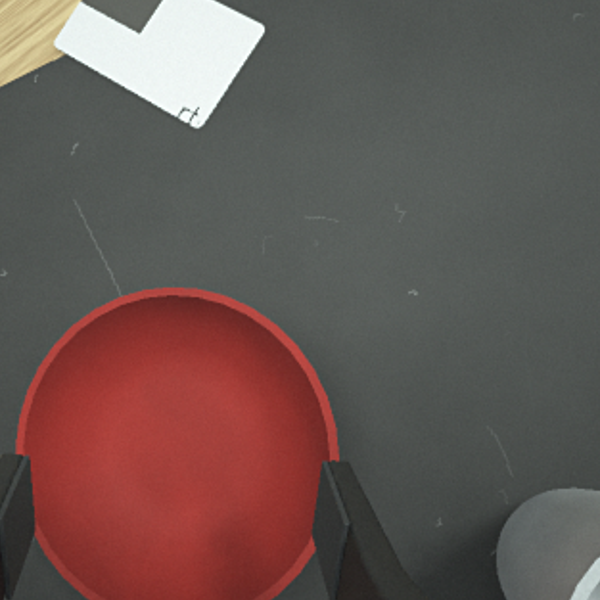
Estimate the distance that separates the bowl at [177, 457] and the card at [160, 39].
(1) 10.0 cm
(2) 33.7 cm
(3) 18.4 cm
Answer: 3
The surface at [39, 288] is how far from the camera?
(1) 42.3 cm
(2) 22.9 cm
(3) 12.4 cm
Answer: 2
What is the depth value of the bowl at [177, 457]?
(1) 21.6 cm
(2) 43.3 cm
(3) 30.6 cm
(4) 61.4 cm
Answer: 1
